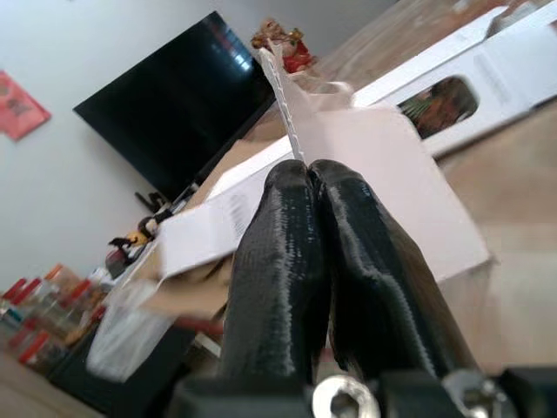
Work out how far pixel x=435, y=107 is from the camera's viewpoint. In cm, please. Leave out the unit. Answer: 20.8
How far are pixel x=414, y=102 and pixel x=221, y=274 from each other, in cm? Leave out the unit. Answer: 18.8
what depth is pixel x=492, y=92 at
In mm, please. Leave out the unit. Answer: 191
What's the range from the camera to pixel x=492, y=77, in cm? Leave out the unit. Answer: 19.4
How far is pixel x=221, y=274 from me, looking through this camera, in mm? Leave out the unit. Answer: 283
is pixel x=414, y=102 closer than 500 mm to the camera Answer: Yes.
